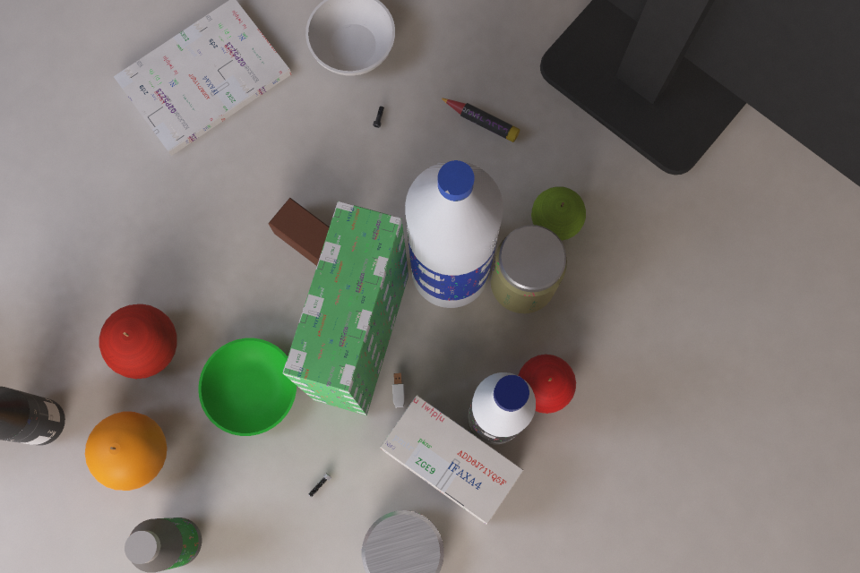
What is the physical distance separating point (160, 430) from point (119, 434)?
48mm

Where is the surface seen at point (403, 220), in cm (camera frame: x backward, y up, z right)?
(-108.9, 7.6, -3.0)

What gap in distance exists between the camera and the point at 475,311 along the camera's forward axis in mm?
1065

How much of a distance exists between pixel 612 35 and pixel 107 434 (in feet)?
2.377

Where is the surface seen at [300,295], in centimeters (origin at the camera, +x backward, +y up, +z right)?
(-107.0, -1.0, -14.6)

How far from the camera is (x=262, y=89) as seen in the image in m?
1.114

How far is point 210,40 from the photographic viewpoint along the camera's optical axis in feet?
3.694

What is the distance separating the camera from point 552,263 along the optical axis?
95.8 cm

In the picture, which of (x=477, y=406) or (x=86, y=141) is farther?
(x=86, y=141)

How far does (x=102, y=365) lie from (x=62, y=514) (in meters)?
0.163

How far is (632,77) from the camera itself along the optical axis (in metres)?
1.091

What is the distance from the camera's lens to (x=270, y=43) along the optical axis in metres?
1.140

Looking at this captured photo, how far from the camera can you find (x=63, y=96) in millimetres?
1126

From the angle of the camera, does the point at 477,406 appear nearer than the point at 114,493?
Yes

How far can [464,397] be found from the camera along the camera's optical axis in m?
1.043

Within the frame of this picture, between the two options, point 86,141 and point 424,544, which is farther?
point 86,141

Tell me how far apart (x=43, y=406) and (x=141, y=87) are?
0.386 meters

